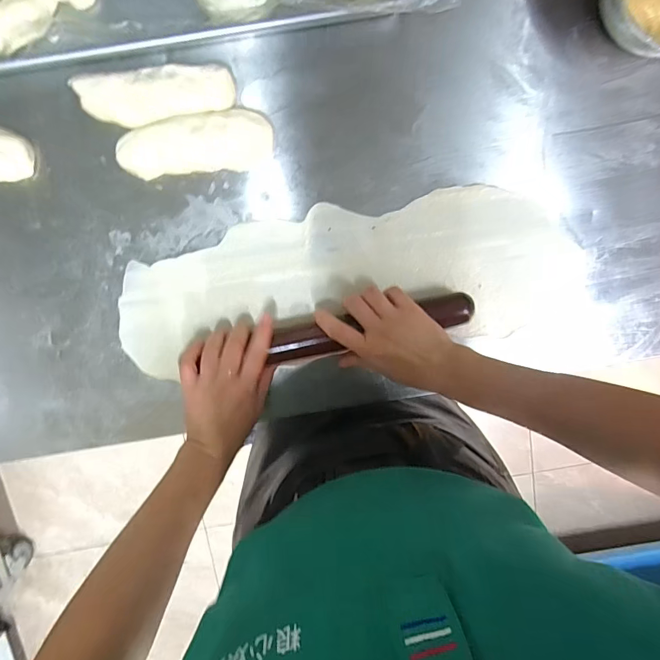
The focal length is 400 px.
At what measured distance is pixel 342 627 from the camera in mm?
175

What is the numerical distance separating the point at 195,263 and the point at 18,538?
60.17 inches

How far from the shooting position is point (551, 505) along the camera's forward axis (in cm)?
148.1

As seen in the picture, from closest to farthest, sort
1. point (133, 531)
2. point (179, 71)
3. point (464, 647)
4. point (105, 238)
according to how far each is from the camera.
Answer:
point (464, 647) < point (133, 531) < point (179, 71) < point (105, 238)

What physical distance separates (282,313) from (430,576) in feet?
1.04

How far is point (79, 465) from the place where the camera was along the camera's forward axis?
1382 millimetres

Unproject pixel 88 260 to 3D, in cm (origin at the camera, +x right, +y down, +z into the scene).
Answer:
(-26.8, -7.7, 44.2)

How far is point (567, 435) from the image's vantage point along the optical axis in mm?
325

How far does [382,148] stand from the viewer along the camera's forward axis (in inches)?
17.59

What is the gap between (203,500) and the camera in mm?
389

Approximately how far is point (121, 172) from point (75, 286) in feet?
0.45

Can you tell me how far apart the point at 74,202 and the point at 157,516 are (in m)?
0.34

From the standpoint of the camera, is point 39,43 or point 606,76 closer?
point 39,43

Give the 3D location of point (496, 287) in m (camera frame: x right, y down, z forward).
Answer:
(0.196, -0.050, 0.469)

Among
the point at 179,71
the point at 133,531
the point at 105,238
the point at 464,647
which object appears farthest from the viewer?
the point at 105,238

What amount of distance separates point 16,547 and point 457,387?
1690 millimetres

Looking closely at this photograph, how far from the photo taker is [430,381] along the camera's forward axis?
1.279 feet

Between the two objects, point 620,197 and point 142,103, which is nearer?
point 142,103

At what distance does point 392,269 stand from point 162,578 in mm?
373

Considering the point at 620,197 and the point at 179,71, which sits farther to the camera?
the point at 620,197

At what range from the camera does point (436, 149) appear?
1.460 feet

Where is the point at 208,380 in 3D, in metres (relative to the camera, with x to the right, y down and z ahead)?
(-0.125, 0.052, 0.410)

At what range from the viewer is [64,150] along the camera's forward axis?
42.7 cm
